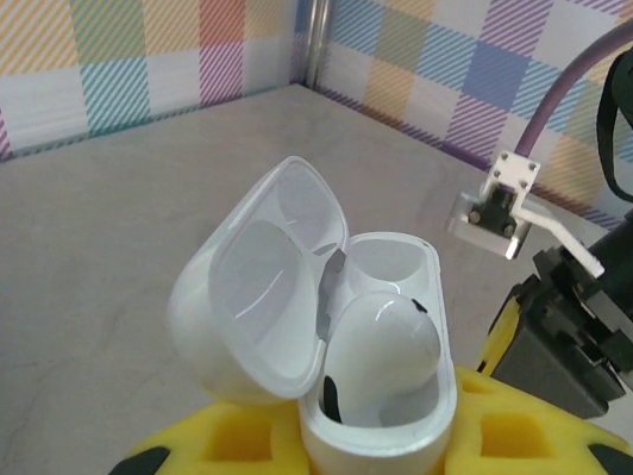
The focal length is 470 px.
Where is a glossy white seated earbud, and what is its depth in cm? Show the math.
Pixel: (383, 349)
Opposite edges: (324, 384), (428, 316)
Span in the image = sqrt((428 - 324)^2 + (384 - 316)^2) = 124 px
True span ≈ 1.6 cm
Depth = focal length * true span / span in the image = 470 * 1.6 / 124 = 6.1 cm
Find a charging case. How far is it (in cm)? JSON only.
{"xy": [258, 300], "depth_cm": 6.0}
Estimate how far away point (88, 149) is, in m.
0.539
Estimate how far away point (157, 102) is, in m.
0.648
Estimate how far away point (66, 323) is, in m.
0.349
